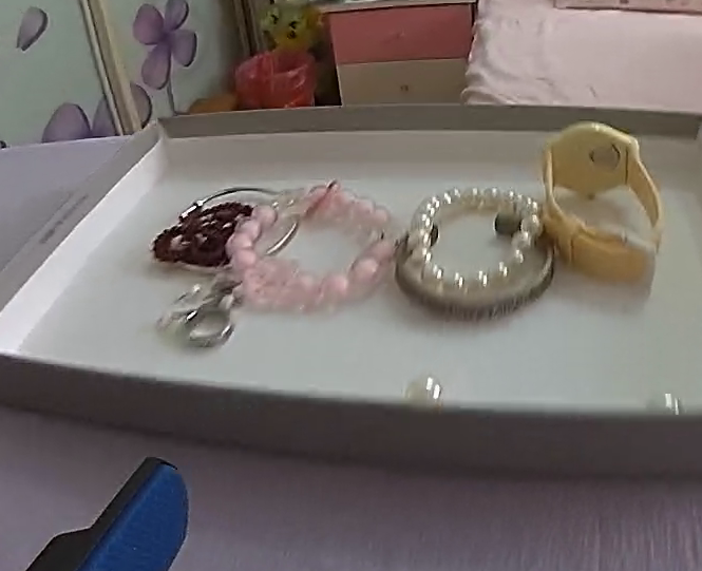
camera-to-pixel x=355, y=64 minus camera-to-pixel x=425, y=145? Roughly is fine. Answer: 63 inches
Estimate the camera's range to pixel x=211, y=195. Roughly is fine. Answer: 14 inches
How far away from the viewer does pixel x=193, y=89 sit? Roughly is fine. Answer: 77 inches
How far into the scene is pixel x=117, y=299, counting from the camera? Roughly is fine. Answer: 12 inches
If I'm looking through this camera, how far away is pixel x=682, y=32? Roughly is fine. Answer: 53 inches
please estimate depth for pixel x=592, y=494
Roughly is fine. Answer: 7 inches
how far pixel x=193, y=89 from pixel x=211, y=195
Roughly is fine. Answer: 69 inches
